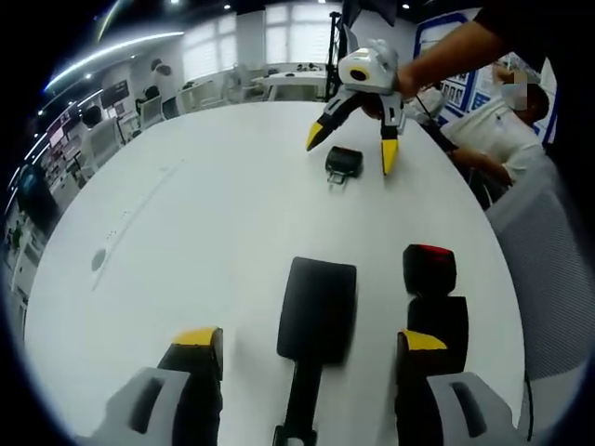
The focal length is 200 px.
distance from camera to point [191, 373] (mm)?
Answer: 62 mm
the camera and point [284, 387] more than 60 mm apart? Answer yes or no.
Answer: yes
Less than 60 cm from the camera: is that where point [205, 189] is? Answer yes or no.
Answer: yes
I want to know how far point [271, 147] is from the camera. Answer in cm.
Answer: 33.9 cm
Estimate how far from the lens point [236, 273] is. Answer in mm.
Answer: 180 mm
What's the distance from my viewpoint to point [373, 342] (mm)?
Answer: 142 mm
